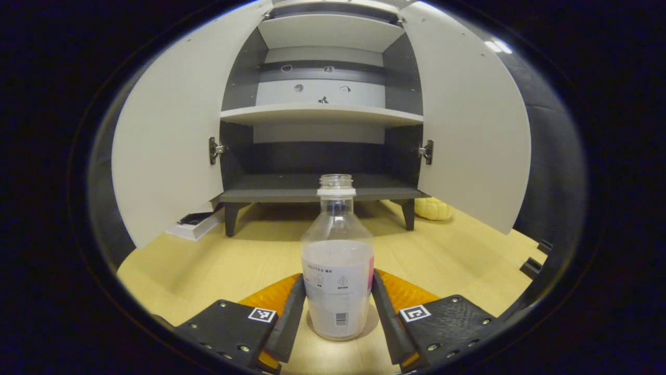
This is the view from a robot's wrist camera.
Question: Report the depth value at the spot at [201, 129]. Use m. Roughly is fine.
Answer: The depth is 0.22 m.

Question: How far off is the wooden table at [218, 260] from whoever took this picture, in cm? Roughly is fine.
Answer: The camera is 27 cm from the wooden table at [218, 260].

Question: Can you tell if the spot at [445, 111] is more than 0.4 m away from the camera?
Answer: No

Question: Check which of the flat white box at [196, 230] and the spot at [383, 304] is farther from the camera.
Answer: the flat white box at [196, 230]

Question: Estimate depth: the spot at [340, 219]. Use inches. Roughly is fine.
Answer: Approximately 5 in.

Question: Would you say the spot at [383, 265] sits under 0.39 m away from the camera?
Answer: Yes

